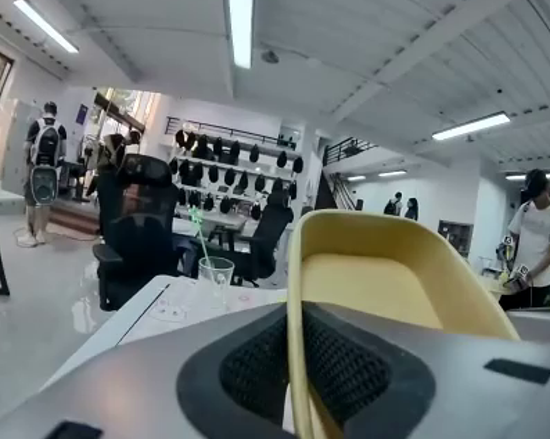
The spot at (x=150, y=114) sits 189.2in from the camera.
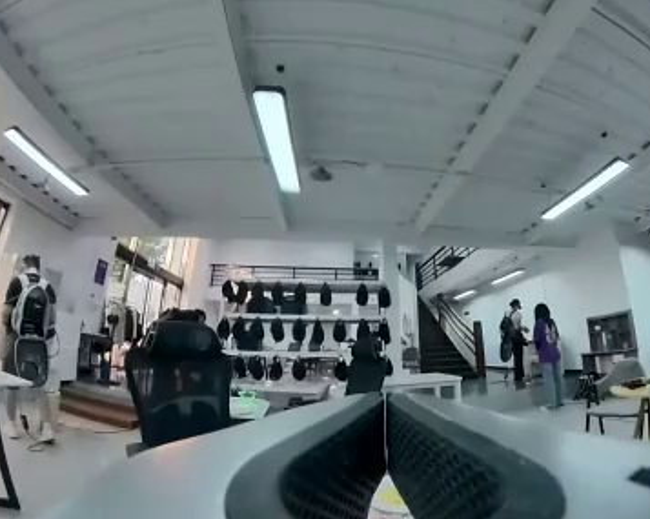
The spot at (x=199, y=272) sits 236.2in from the camera.
